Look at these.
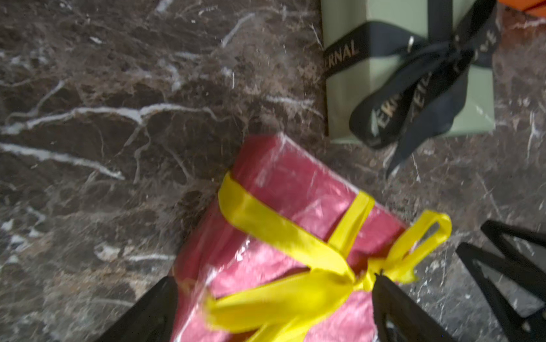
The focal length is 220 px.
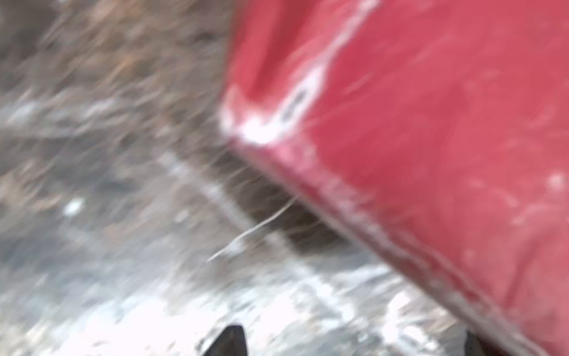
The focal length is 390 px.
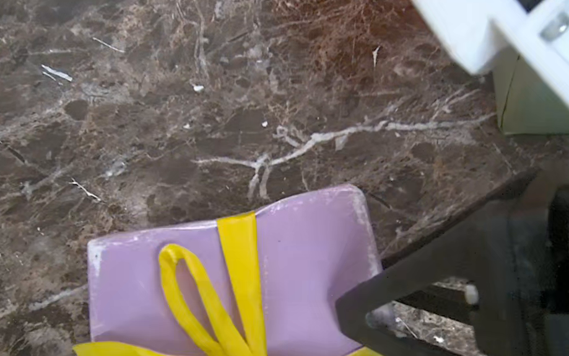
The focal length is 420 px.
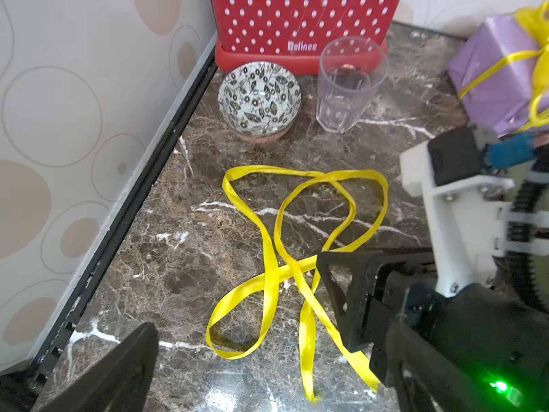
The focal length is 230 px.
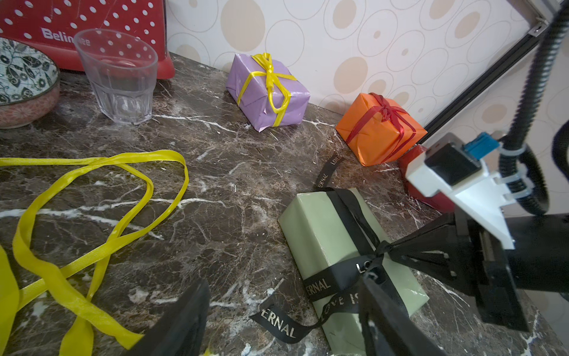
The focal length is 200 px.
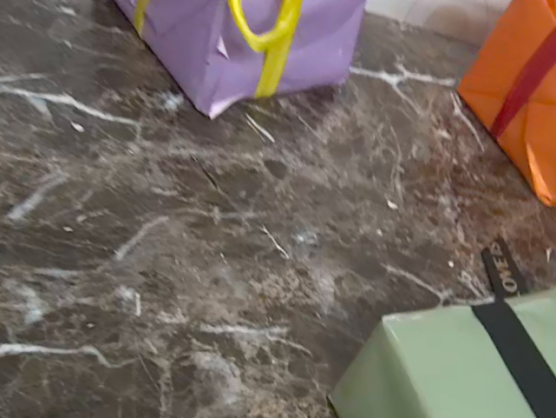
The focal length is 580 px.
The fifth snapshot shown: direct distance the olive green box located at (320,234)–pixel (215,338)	6 inches
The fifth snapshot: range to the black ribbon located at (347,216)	11 inches
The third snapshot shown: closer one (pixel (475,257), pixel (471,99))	Pixel (475,257)
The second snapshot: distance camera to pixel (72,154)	5 inches
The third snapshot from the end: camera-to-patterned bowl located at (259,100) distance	14 inches
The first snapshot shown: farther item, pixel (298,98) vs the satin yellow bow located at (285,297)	Pixel (298,98)
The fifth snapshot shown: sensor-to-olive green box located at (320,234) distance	10 inches
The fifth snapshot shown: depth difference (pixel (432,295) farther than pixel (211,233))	4 inches
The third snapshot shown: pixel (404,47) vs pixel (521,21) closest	Pixel (521,21)
